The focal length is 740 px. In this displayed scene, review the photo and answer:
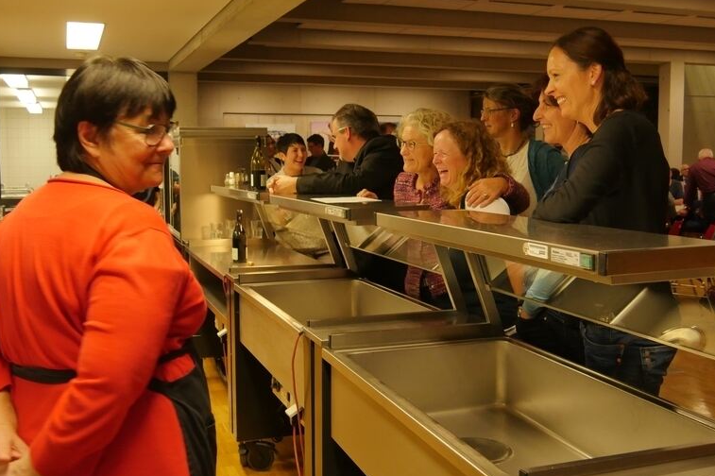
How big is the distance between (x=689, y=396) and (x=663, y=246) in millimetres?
3338

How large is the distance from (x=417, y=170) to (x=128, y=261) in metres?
1.97

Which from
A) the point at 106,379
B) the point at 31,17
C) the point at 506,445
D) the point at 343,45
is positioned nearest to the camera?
the point at 106,379

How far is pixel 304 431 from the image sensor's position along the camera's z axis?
94.6 inches

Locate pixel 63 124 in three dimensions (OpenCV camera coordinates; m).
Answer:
(-0.51, -0.20, 1.27)

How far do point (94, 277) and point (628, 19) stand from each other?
8003 mm

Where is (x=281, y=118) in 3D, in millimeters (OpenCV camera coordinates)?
(-1439, -2274, 14080)

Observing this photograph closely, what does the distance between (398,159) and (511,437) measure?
1749 millimetres

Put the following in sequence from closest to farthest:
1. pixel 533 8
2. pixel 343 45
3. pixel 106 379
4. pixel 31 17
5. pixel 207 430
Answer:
pixel 106 379 < pixel 207 430 < pixel 31 17 < pixel 533 8 < pixel 343 45

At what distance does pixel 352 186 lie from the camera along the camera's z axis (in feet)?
11.0

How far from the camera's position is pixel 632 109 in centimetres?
189

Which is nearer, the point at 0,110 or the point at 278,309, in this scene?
the point at 278,309

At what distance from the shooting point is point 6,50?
7191 millimetres

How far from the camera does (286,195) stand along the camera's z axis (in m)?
3.17

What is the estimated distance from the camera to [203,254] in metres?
4.66

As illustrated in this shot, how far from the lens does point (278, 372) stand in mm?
2702

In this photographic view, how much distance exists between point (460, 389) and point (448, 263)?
0.43 metres

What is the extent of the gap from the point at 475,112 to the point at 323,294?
12163 millimetres

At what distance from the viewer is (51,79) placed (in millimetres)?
8235

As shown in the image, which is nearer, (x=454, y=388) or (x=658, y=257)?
(x=658, y=257)

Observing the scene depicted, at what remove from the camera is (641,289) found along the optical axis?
1527 millimetres

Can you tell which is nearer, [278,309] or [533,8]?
[278,309]

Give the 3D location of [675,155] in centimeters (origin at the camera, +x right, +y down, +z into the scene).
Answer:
(481, -125, 1121)
